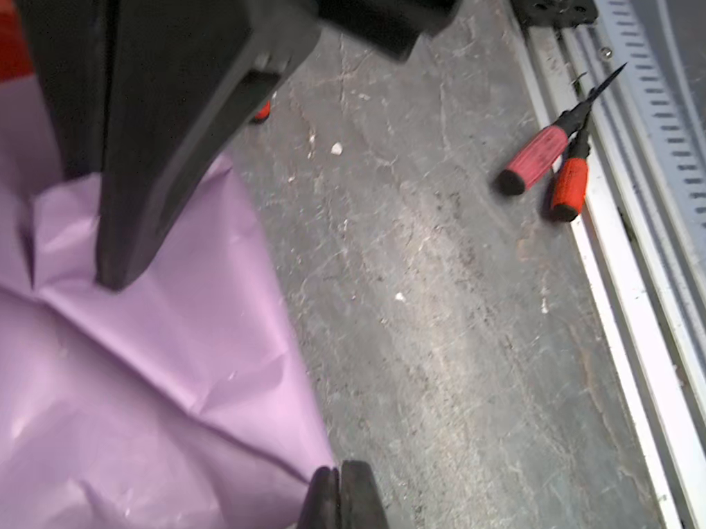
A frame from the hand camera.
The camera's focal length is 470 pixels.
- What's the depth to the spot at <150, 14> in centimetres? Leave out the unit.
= 7.1
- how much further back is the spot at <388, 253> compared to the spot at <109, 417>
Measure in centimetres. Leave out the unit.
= 17.8
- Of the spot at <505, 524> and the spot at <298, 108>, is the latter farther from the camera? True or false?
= True
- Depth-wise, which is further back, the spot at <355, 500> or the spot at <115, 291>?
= spot at <115, 291>
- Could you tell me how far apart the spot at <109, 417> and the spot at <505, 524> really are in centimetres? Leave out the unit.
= 21.3
